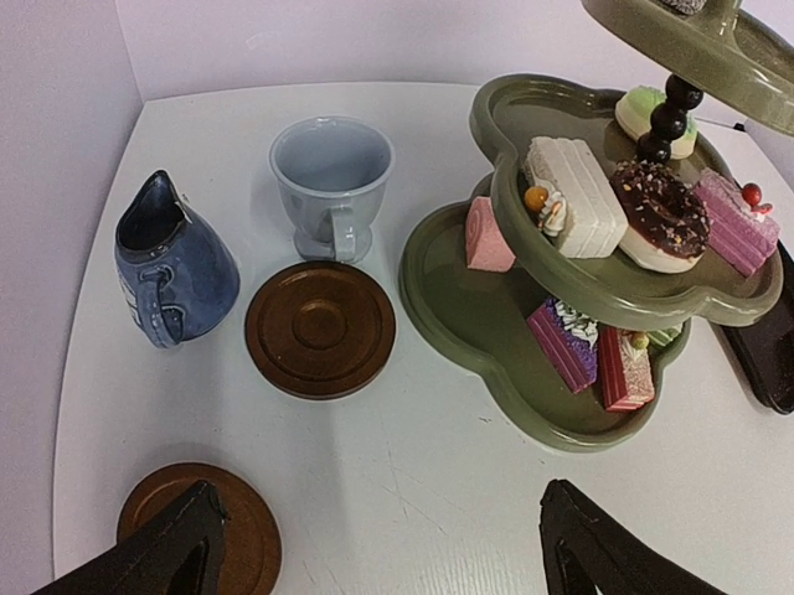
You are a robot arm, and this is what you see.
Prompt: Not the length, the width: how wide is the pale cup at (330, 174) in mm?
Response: 70 millimeters

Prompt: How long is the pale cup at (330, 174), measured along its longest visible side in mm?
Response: 111 millimeters

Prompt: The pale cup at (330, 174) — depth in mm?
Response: 325 millimeters

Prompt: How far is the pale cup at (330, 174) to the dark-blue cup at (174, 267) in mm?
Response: 143 millimeters

